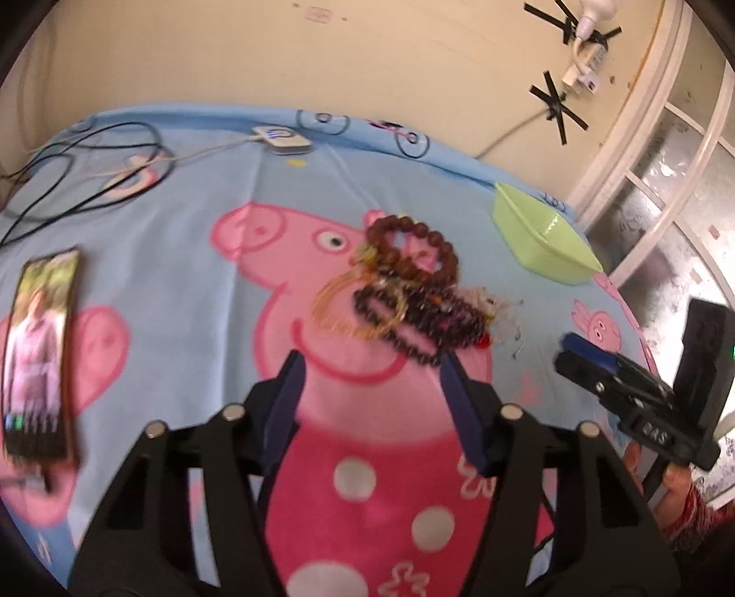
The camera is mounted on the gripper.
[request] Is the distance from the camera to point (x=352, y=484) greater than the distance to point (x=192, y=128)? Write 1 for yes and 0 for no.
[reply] 0
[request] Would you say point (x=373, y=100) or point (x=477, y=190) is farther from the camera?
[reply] point (x=477, y=190)
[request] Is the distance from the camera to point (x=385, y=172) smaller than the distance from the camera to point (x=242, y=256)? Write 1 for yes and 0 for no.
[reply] 0
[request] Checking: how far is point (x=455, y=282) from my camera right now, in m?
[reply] 0.256m
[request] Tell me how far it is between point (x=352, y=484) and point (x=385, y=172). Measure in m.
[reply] 0.372m
